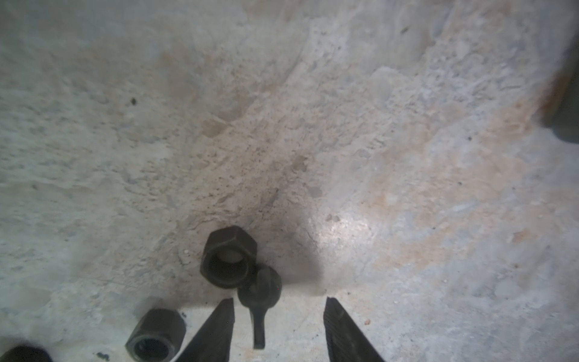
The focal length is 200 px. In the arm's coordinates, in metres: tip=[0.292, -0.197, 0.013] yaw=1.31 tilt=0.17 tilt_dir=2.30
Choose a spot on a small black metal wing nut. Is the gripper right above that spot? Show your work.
Small black metal wing nut: at (259, 290)
Spot straight below the gripper: (276, 295)
Gap right in the image ≈ -0.007 m
Gap up in the image ≈ 0.012 m
Image right, in the arm's axes = (cos(yaw), sin(yaw)) = (cos(1.31), sin(1.31)) = (0.258, 0.966)
Image up, in the arm's axes = (-sin(yaw), cos(yaw)) = (-0.966, 0.258)
Move = gap right · image right + gap up · image up = -0.007 · (0.258, 0.966) + 0.012 · (-0.966, 0.258) = (-0.013, -0.004) m
New position = tip + move = (0.292, -0.197) + (-0.013, -0.004) = (0.279, -0.201) m
Length of the move = √((-0.013)² + (-0.004)²) = 0.014 m
Lined up (within 0.02 m)? 0.014 < 0.02, so yes
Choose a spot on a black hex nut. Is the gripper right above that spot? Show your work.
Black hex nut: at (229, 256)
Spot straight below the gripper: (276, 295)
Gap right in the image ≈ -0.020 m
Gap up in the image ≈ 0.026 m
Image right, in the arm's axes = (cos(yaw), sin(yaw)) = (cos(1.31), sin(1.31)) = (0.258, 0.966)
Image up, in the arm's axes = (-sin(yaw), cos(yaw)) = (-0.966, 0.258)
Move = gap right · image right + gap up · image up = -0.020 · (0.258, 0.966) + 0.026 · (-0.966, 0.258) = (-0.030, -0.013) m
New position = tip + move = (0.292, -0.197) + (-0.030, -0.013) = (0.262, -0.210) m
Length of the move = √((-0.030)² + (-0.013)²) = 0.033 m
Lined up (within 0.02 m)? 0.033 ≥ 0.02, so no
